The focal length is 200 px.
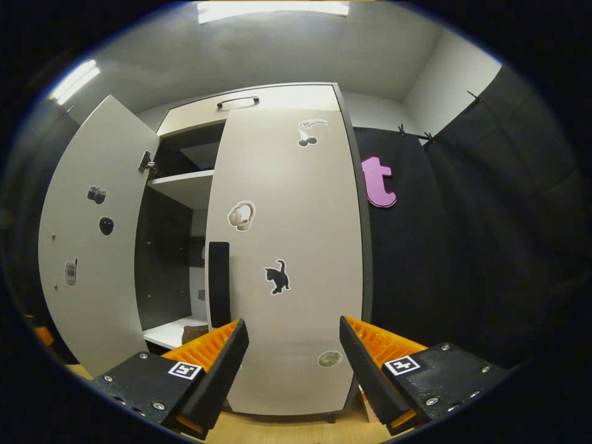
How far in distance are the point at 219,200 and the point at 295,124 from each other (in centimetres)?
23.7

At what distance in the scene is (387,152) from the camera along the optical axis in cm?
88.1

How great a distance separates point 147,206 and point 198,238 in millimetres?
262

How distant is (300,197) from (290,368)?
1.093 feet

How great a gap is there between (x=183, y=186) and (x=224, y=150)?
0.184 meters

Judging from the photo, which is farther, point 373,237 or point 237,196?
point 373,237

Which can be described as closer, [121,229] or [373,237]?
[121,229]

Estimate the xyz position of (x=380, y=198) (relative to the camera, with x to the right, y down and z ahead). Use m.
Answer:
(0.372, -0.117, 0.808)

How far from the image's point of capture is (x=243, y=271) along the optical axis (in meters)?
0.287

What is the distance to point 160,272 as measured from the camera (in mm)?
453

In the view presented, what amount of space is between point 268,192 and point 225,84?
74.94 inches

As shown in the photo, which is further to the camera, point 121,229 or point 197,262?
point 197,262

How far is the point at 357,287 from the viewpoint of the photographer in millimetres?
279

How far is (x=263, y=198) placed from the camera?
31.9 cm

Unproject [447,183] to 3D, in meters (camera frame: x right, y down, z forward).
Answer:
(0.758, -0.223, 0.752)

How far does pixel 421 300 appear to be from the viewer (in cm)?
65.0

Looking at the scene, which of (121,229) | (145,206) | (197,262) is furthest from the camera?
(197,262)

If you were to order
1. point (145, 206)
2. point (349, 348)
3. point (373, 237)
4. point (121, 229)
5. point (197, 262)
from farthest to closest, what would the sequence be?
point (373, 237), point (197, 262), point (145, 206), point (121, 229), point (349, 348)

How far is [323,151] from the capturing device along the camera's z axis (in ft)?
1.128

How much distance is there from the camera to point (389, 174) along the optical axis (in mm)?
839

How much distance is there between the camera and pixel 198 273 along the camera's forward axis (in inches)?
23.95

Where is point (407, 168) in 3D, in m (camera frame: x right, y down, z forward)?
(0.561, -0.310, 0.844)

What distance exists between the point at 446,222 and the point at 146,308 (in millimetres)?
1206
